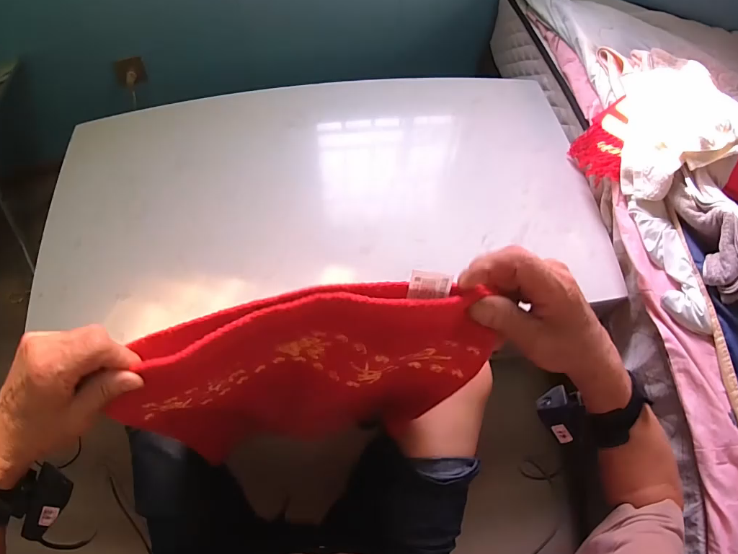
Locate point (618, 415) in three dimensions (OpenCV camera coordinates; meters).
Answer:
(0.206, 0.112, 0.308)

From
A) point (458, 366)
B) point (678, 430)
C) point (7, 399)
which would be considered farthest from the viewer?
point (678, 430)

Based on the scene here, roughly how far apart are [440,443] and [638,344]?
14.16 inches

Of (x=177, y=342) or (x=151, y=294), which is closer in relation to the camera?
(x=177, y=342)

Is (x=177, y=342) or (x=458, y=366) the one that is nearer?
(x=177, y=342)

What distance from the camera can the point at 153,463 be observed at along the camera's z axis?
473 millimetres

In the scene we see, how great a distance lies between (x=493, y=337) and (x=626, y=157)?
478 mm

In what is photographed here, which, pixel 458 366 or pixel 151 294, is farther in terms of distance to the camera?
pixel 151 294

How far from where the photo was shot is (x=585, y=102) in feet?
2.234

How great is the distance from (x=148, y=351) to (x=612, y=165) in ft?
2.199

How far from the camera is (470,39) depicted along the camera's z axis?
1033 mm

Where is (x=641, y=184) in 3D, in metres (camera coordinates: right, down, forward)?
(0.419, -0.137, 0.570)

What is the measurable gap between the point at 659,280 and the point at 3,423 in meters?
0.757

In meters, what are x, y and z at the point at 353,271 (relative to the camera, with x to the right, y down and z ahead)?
(-0.022, -0.007, 0.616)

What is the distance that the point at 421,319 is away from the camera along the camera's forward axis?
0.294 m

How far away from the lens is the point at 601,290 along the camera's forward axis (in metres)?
0.615

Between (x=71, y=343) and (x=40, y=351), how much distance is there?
2.1cm

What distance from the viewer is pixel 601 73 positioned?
2.198ft

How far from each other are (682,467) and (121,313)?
84.3 centimetres

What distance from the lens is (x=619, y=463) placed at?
12.21 inches

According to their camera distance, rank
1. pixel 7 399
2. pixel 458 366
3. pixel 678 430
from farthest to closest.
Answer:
pixel 678 430, pixel 458 366, pixel 7 399

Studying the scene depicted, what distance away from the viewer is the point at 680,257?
1.757 feet

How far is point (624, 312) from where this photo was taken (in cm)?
64.0
